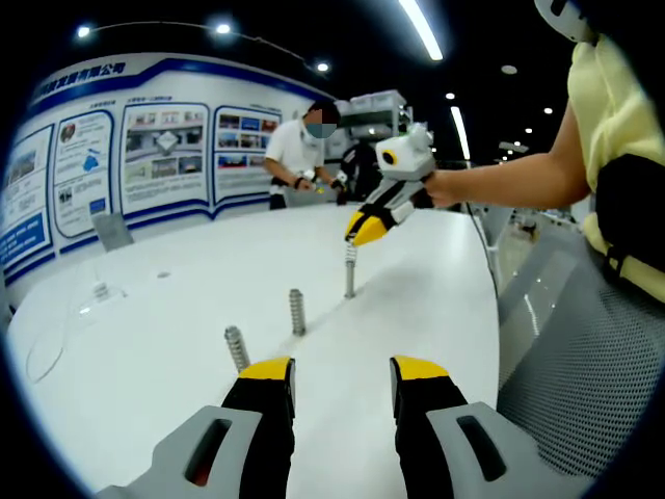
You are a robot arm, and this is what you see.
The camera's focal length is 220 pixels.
What distance separates the spot at 503,169 from the camera in mm? Format: JSON -> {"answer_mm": 251}
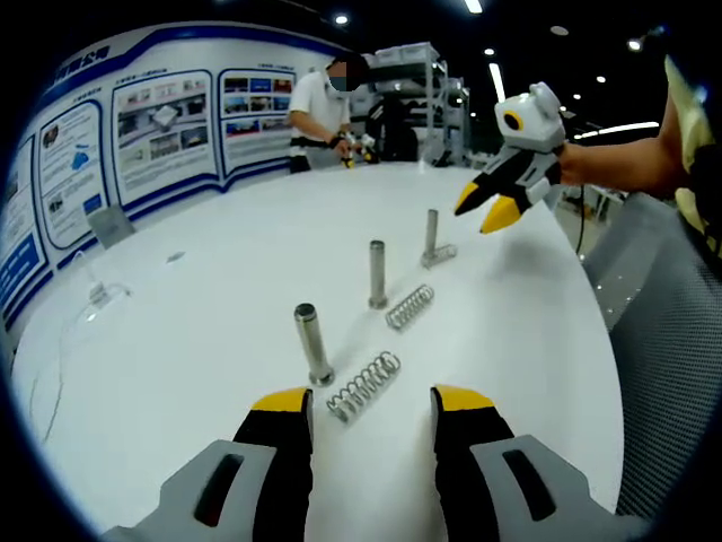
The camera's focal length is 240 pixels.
What distance separates the spot at 334,305 from the camera in mm? Format: JSON -> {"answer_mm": 211}
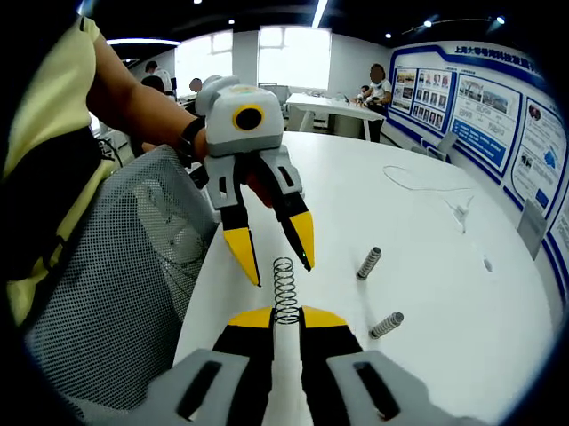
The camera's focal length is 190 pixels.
What distance separates the spot at 260,158 from the camera in mm? Format: JSON -> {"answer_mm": 180}
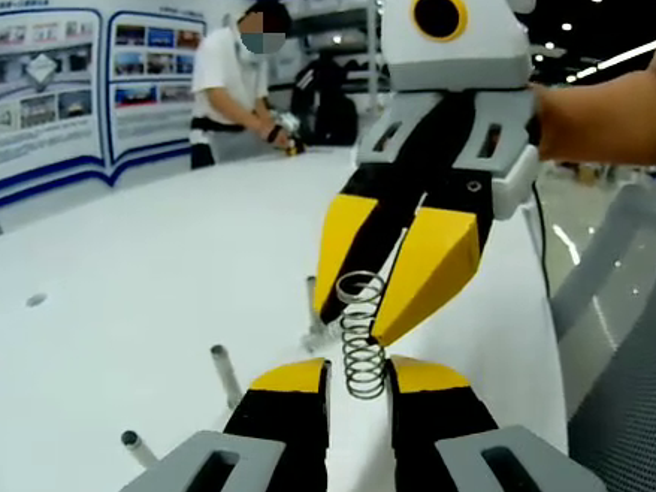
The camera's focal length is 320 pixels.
What distance separates the spot at 411,257 from the camera in mm? Format: JSON -> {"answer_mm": 96}
